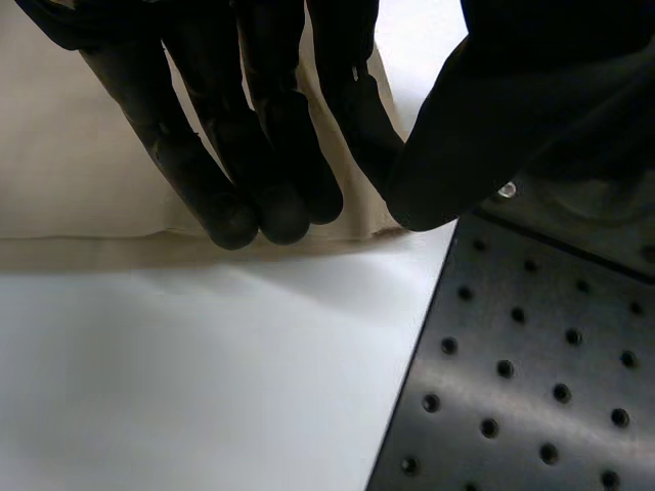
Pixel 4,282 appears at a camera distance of 190 mm.
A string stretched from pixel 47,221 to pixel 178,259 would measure 74 mm.
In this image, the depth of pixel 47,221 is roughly 209 mm.
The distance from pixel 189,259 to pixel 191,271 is 7 mm.
